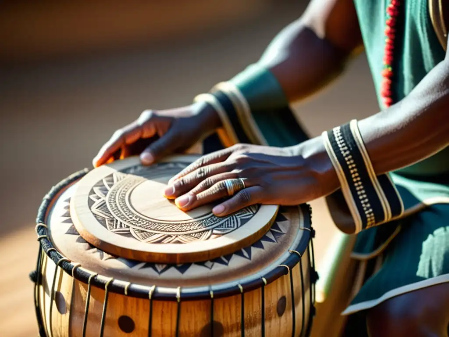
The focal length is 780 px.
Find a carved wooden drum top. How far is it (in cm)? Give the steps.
Location: (164, 231)
Edges: (48, 213), (306, 242)
Apparent size = √((306 - 48)² + (242 - 213)²) = 260 px
Real size ≈ 31.1 cm
Distance from the camera = focal length × real size / apparent size = 780 × 31.1 / 260 = 93.3 cm
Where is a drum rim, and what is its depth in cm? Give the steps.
Location: (159, 289)
Edges: (40, 245), (286, 274)
Apparent size = √((286 - 40)² + (274 - 245)²) = 248 px
Real size ≈ 28.4 cm
Distance from the camera = focal length × real size / apparent size = 780 × 28.4 / 248 = 89.3 cm
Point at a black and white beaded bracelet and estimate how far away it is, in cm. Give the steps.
Location: (361, 179)
Edges: (334, 127), (383, 223)
Apparent size = √((383 - 334)² + (223 - 127)²) = 108 px
Real size ≈ 14.2 cm
Distance from the camera = focal length × real size / apparent size = 780 × 14.2 / 108 = 102.6 cm
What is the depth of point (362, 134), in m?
1.026
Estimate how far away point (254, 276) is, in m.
0.890
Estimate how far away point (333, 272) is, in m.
1.213
